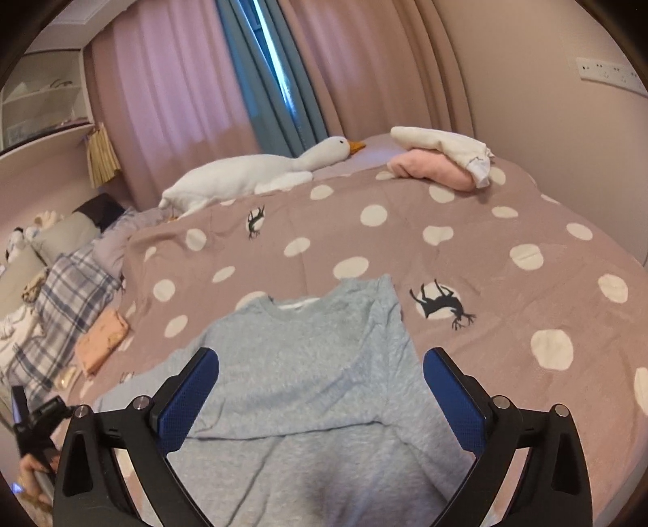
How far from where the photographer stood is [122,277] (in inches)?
27.67

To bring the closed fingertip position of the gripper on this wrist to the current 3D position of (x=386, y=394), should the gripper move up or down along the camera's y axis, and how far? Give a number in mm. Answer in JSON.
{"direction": "down", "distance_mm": 81}

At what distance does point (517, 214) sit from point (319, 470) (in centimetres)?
59.9

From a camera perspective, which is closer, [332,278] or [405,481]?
[405,481]

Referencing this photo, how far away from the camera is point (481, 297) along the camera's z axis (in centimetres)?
30.4

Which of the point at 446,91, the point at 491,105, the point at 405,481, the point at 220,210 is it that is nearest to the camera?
the point at 405,481

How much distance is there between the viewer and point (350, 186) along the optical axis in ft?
2.210

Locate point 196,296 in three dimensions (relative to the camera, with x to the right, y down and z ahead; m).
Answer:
(-0.316, 0.043, 0.565)

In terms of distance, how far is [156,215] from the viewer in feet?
3.537

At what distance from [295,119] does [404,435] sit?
1442 mm

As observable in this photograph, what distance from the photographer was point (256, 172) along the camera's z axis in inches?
31.93

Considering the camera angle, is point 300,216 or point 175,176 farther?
point 175,176

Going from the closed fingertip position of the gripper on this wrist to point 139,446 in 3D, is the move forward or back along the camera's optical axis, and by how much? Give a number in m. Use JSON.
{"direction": "back", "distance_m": 0.087}

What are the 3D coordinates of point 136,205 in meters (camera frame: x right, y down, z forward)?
(-1.354, -0.533, 1.388)

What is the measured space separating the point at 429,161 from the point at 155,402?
0.664 metres

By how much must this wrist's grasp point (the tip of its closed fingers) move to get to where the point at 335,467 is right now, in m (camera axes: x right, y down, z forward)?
(0.011, 0.140, 0.058)

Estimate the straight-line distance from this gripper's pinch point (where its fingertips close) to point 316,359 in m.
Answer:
0.193

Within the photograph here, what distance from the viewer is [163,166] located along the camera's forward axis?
1291mm

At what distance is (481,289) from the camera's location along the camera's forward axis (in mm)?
316

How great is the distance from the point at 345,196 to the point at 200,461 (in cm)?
64.6

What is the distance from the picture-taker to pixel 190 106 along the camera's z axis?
1.103 metres

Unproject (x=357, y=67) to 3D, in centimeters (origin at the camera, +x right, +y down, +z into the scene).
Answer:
(18.4, -116.1, 100.1)

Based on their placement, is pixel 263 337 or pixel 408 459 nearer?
pixel 408 459

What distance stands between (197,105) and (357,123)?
3.172ft

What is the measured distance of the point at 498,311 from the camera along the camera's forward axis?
274 millimetres

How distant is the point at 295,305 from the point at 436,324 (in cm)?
22.4

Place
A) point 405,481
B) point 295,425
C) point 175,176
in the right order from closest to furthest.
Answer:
1. point 405,481
2. point 295,425
3. point 175,176
